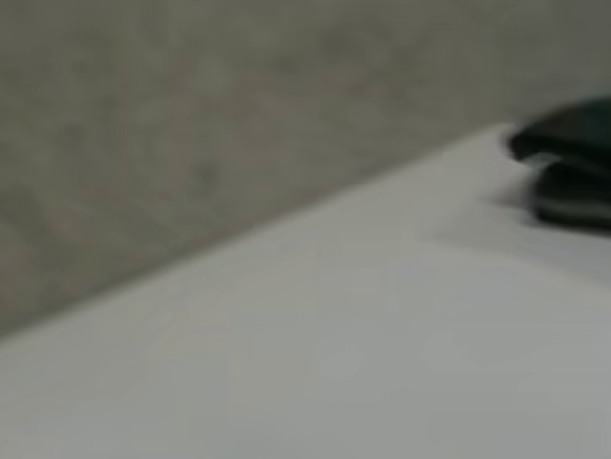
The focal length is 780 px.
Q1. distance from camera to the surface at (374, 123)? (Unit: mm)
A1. ~876 mm

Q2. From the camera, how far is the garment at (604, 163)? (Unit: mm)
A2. ~567 mm

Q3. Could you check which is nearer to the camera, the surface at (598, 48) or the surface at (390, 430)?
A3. The surface at (390, 430)

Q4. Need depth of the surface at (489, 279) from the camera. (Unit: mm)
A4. ~559 mm

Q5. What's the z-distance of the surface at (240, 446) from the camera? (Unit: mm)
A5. ~434 mm

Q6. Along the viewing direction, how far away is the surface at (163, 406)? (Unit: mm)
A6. ~497 mm

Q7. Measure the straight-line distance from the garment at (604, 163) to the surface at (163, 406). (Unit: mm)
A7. ~355 mm

